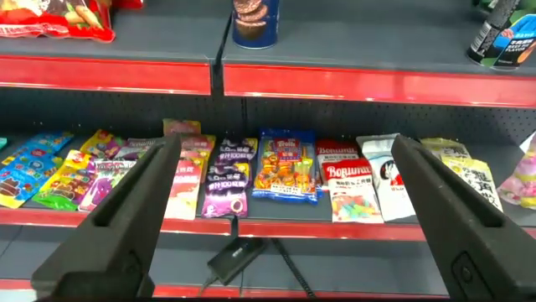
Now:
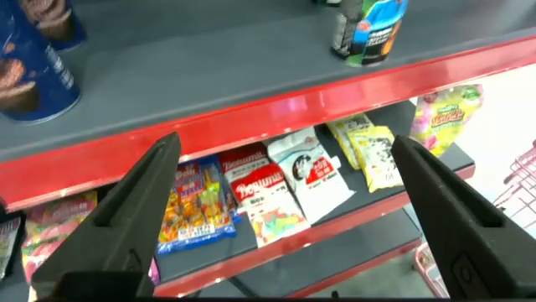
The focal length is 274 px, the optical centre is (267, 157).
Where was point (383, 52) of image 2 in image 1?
[518, 60]
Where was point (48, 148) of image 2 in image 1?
[259, 63]
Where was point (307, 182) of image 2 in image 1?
[392, 183]
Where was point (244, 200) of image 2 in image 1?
[331, 179]
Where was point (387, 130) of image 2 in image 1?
[485, 166]
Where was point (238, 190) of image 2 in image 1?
[328, 169]
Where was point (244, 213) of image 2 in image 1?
[327, 191]
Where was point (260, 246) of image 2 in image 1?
[334, 221]
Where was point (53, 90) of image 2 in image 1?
[270, 30]
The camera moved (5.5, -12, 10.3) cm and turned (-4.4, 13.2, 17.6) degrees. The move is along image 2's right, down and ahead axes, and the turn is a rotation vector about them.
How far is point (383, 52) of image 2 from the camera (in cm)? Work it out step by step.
Same point in image 1: (518, 60)
Lens distortion: small
Without the rotation = (518, 60) rotated by (4.4, -13.2, -17.6) degrees = (391, -3)
Parallax in y = -3 − 52 = -55 px
Pixels from centre = -3 − 157 = -160 px
Depth = (focal length × move down − pixels from centre × move ahead) ÷ parallax = (274 × (-12) − (-160) × 10.3) ÷ (-55) = (-3288 − (-1648)) ÷ (-55) = -1640 ÷ (-55) = 29.8 cm
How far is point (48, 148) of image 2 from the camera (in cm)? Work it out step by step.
Same point in image 1: (259, 63)
Lens distortion: small
Without the rotation = (259, 63) rotated by (4.4, -13.2, -17.6) degrees = (160, 51)
Parallax in x = 160 − 48 = 112 px
Pixels from centre = 160 − 267 = -107 px
Depth = (focal length × move right − pixels from centre × move ahead) ÷ parallax = (274 × 5.5 − (-107) × 10.3) ÷ 112 = (1507 − (-1102.1)) ÷ 112 = 2609.1 ÷ 112 = 23.3 cm
